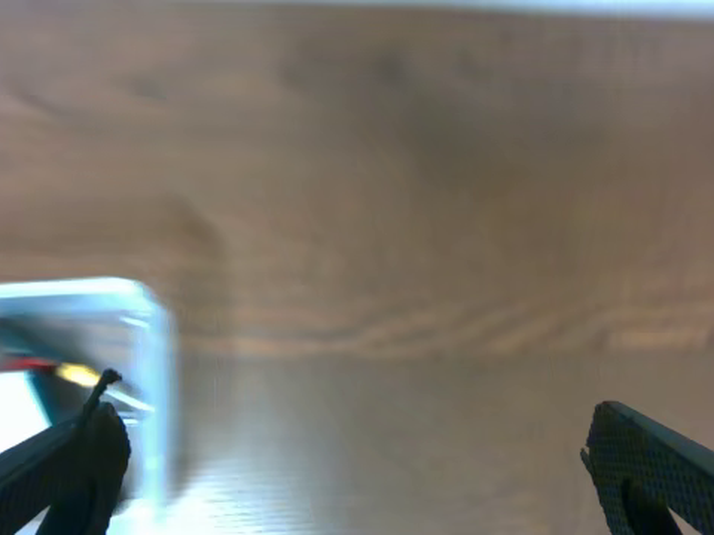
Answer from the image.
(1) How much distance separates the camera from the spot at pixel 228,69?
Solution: 17.5 inches
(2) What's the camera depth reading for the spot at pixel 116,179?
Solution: 16.5 inches
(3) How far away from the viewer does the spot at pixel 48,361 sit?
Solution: 15.2 inches
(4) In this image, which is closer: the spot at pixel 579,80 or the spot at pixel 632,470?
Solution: the spot at pixel 632,470
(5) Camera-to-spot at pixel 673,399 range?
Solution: 16.9 inches
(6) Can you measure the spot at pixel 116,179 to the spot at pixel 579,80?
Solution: 17.6 inches
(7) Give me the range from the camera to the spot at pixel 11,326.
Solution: 15.4 inches
